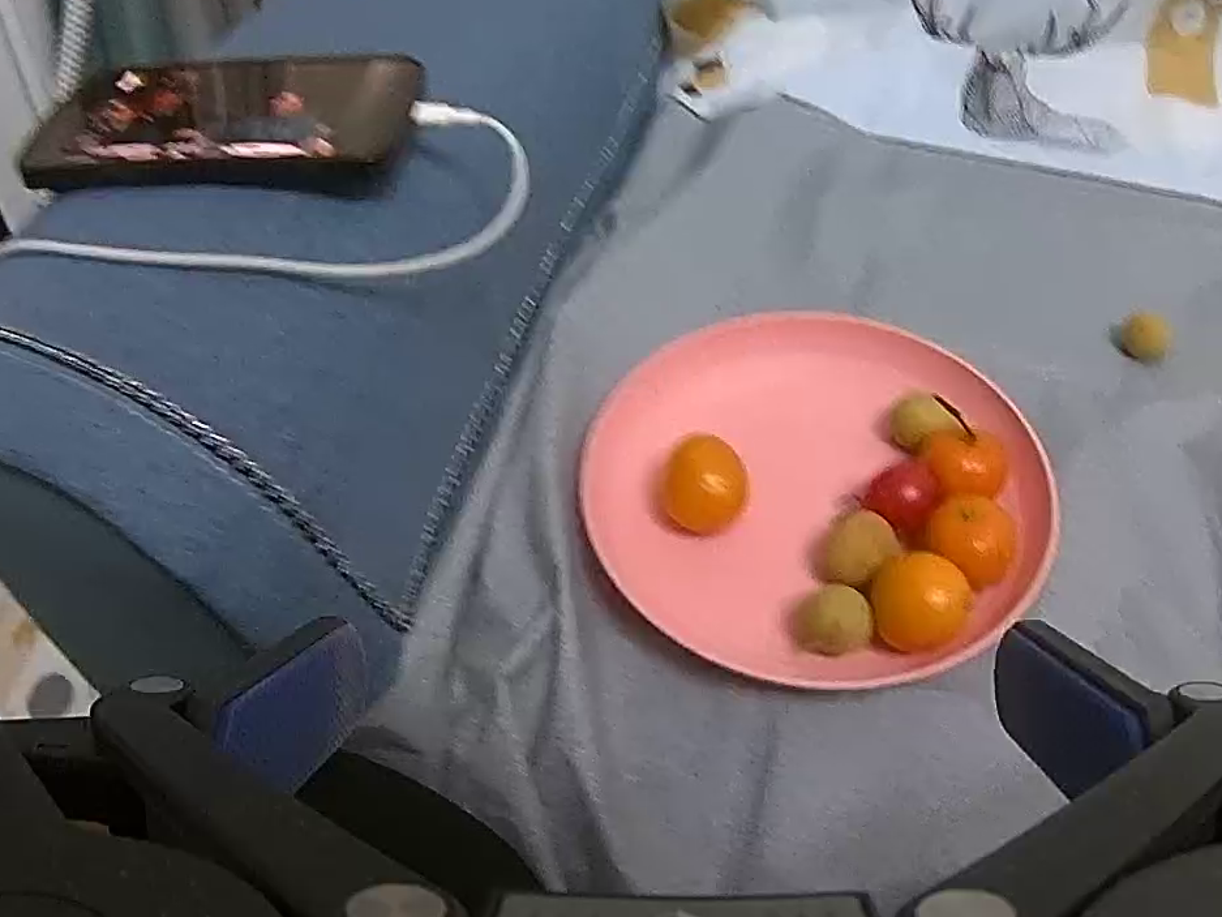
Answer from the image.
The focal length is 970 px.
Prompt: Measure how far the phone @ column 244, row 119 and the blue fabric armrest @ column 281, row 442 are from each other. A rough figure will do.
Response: About 14 centimeters

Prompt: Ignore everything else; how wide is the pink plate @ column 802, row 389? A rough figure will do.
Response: About 20 centimeters

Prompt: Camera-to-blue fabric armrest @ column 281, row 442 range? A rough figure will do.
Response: About 28 centimeters

